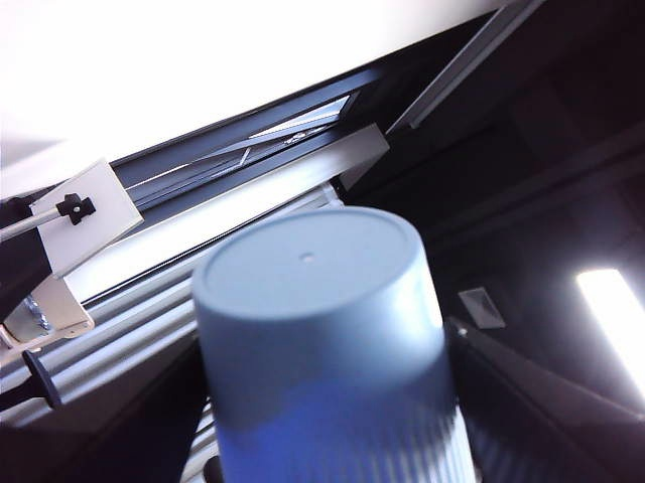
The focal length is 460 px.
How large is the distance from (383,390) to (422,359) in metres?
0.012

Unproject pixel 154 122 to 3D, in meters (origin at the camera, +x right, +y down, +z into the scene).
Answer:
(-0.513, -0.352, 1.345)

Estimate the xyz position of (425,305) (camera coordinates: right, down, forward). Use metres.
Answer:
(0.022, 0.014, 0.104)

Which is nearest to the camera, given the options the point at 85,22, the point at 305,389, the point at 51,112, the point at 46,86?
the point at 305,389

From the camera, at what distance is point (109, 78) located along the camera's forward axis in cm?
108.8

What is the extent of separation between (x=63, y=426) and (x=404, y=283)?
0.224 feet

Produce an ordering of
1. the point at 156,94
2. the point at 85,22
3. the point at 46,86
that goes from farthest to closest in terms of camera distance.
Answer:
1. the point at 156,94
2. the point at 46,86
3. the point at 85,22

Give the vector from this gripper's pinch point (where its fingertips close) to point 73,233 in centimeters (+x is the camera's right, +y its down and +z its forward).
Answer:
(-54.3, -4.4, 84.0)

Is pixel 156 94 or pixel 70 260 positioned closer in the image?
pixel 70 260

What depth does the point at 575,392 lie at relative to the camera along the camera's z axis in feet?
0.290

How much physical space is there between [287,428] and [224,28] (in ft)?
3.864

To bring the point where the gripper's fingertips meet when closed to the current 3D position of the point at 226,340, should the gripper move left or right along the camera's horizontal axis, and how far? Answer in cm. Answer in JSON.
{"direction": "left", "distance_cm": 2.2}

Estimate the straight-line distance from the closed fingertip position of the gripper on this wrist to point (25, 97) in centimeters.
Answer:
118.3

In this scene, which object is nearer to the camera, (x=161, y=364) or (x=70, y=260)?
(x=161, y=364)

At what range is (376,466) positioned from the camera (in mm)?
96

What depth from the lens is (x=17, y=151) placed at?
3.999ft

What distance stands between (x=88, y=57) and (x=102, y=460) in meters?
1.124

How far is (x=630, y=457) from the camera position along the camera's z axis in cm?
6.3

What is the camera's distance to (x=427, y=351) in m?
0.103

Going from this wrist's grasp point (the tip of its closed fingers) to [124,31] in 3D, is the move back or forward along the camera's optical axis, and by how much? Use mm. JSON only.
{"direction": "forward", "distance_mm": 836}

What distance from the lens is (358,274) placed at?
100 millimetres

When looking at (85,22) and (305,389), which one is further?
(85,22)

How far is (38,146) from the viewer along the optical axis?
1234 mm

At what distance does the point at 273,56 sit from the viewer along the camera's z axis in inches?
51.84

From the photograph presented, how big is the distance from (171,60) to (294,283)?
46.41 inches

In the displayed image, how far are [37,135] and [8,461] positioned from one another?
4.494 ft

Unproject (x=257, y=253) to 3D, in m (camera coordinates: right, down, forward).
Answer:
(-0.018, 0.003, 0.111)
